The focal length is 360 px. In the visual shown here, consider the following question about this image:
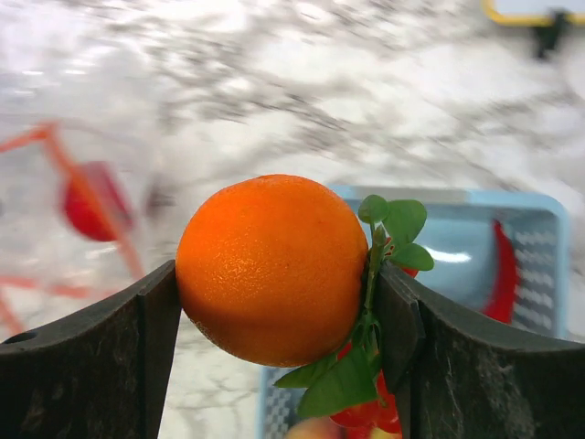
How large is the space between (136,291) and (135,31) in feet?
1.423

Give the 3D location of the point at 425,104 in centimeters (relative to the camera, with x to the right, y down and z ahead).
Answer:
(12.7, -11.2, 34.6)

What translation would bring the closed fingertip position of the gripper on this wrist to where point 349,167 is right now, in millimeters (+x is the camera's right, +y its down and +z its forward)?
(62, -71, 211)

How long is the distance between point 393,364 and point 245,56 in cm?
37.0

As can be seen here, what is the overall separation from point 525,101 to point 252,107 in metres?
0.264

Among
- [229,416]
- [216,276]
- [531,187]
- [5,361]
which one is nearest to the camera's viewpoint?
[5,361]

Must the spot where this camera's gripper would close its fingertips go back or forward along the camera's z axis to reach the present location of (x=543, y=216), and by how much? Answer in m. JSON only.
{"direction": "forward", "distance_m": 0.103}

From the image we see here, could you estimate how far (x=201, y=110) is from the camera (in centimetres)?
40.2

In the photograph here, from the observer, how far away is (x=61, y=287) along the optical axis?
17.13 inches

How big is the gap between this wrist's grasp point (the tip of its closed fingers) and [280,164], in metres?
0.241

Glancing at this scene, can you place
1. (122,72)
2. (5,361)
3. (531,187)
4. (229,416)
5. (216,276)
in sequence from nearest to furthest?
1. (5,361)
2. (216,276)
3. (531,187)
4. (229,416)
5. (122,72)

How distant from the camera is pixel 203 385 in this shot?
385 mm

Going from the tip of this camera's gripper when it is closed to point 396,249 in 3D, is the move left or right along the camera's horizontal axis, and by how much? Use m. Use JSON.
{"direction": "right", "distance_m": 0.048}

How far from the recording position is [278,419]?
314 millimetres

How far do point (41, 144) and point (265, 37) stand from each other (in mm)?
315

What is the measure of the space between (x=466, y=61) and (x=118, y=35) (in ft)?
1.306

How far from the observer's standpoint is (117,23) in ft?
1.431

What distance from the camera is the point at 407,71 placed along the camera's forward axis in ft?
1.153

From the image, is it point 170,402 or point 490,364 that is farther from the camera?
point 170,402

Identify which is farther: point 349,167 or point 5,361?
point 349,167

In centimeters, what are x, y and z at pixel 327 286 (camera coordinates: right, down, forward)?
(1.1, 2.1, 11.6)

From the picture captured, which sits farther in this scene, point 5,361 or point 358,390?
point 358,390

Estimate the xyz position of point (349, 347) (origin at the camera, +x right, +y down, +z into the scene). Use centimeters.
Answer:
(2.0, 4.5, 12.8)

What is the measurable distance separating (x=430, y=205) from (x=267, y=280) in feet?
0.625

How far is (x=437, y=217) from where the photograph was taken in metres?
0.334

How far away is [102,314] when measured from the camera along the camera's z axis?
3.45 inches

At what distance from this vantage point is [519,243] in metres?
0.300
